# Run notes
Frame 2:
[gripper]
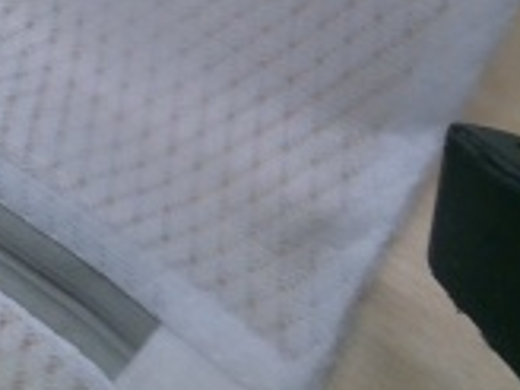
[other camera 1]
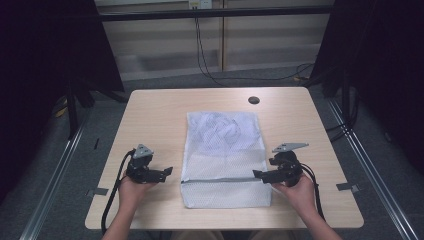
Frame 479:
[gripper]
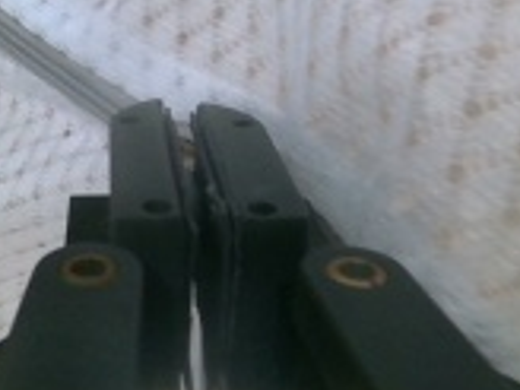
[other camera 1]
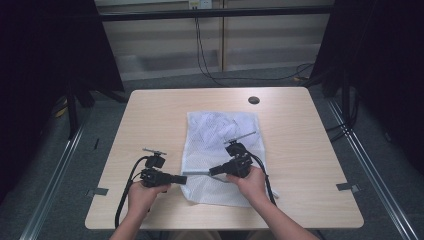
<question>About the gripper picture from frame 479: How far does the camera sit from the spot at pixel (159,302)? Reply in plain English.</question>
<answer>It's roughly 7.7 cm from the lens.</answer>
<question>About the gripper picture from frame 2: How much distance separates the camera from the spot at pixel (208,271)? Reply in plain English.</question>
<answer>Approximately 14.2 cm.</answer>
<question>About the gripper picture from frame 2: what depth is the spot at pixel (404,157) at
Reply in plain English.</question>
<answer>I'd estimate 15.0 cm.</answer>
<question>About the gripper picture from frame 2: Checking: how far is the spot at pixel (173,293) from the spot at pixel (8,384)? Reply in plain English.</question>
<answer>roughly 3.7 cm</answer>
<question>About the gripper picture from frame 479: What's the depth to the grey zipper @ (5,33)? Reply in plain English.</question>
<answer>12.3 cm, roughly.</answer>
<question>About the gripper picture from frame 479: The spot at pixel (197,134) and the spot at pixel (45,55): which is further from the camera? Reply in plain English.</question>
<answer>My answer is the spot at pixel (45,55).</answer>
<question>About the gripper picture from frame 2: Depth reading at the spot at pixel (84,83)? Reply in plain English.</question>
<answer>The depth is 15.5 cm.</answer>
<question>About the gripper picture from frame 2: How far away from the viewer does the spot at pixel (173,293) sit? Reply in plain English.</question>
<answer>Roughly 14.0 cm from the viewpoint.</answer>
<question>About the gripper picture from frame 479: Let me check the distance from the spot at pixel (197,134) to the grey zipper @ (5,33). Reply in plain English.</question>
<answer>Estimated: 5.3 cm.</answer>
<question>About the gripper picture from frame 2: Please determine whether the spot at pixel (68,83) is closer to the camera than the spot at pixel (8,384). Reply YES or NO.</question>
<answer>NO.</answer>
